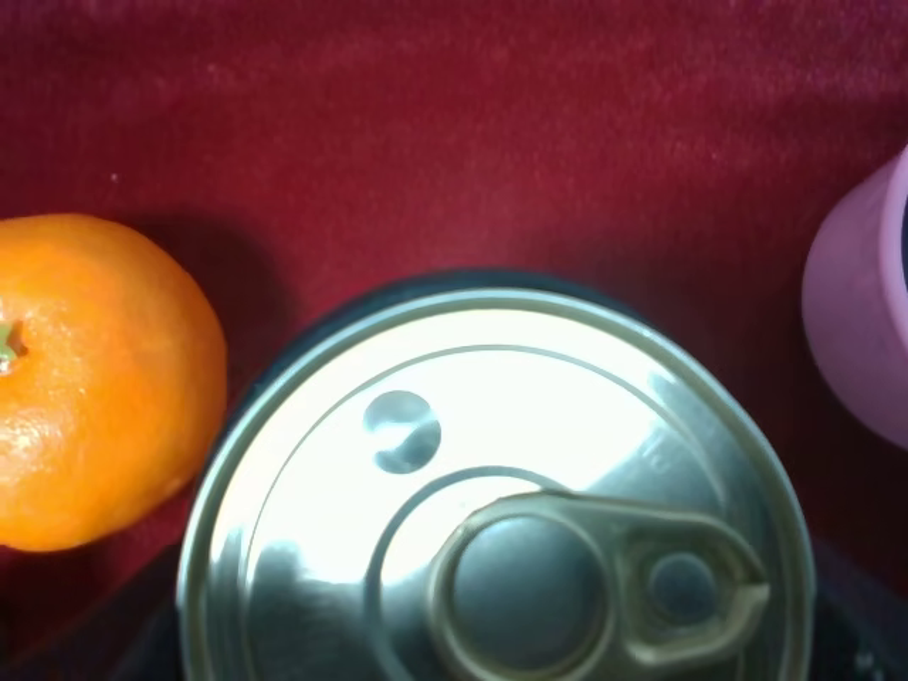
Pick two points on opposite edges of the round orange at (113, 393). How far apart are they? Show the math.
Physical span ≈ 6.7 cm
Edge pixels: (113, 223), (113, 532)
Span in the image = 532 − 223 = 309 px
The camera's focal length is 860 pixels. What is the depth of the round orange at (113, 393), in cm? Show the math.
Depth = focal length × physical span / span in the image = 860 × 6.7 / 309 = 18.6 cm
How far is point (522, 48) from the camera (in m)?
0.239
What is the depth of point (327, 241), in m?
0.231
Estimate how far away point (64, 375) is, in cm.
17.2
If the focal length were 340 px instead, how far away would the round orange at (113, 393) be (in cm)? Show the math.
Depth = focal length × physical span / span in the image = 340 × 6.7 / 309 = 7.4 cm
